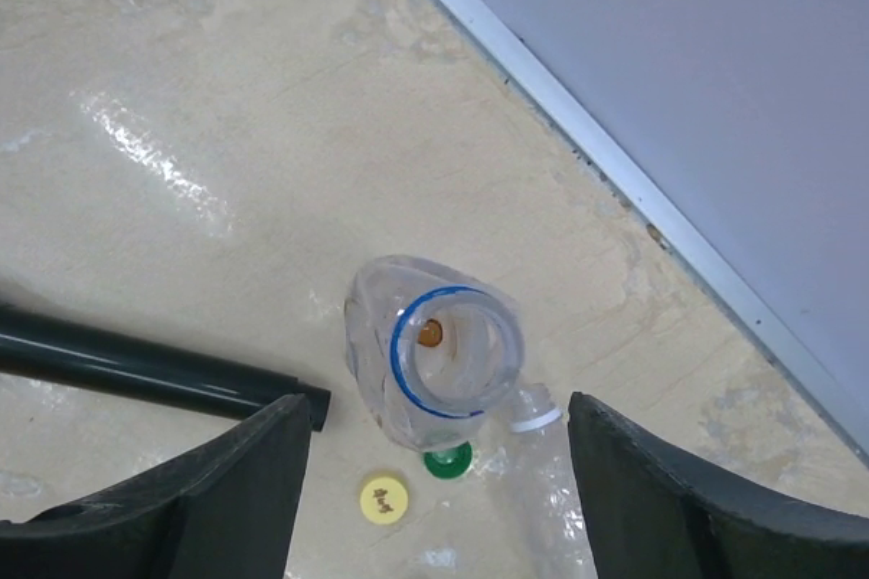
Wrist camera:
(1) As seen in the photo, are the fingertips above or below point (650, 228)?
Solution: below
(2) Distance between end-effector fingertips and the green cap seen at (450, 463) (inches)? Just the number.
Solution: 8.2
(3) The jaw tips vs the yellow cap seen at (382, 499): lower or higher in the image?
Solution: higher
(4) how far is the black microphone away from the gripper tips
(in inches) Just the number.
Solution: 9.9
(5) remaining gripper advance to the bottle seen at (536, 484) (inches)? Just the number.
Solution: 3.0
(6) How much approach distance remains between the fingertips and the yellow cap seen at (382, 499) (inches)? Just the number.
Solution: 2.4
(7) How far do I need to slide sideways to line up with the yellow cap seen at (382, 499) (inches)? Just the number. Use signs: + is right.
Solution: -1.4
